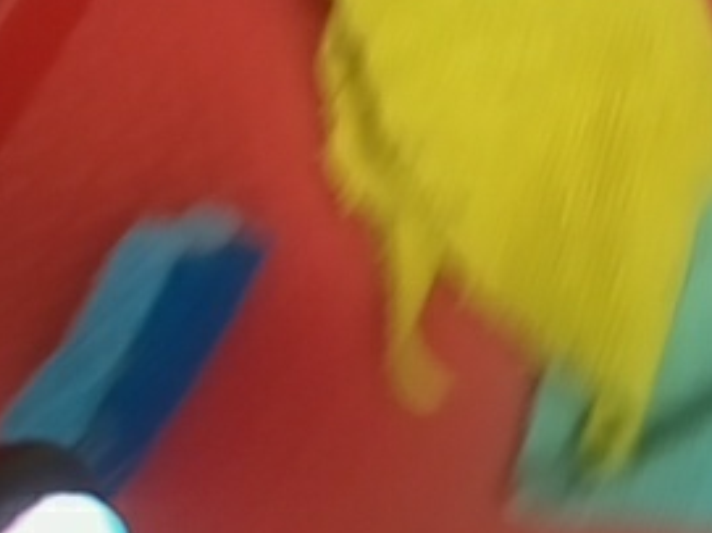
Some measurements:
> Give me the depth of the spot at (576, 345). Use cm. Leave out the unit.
17
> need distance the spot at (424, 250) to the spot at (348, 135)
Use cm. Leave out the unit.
3
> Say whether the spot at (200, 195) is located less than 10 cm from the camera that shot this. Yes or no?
no
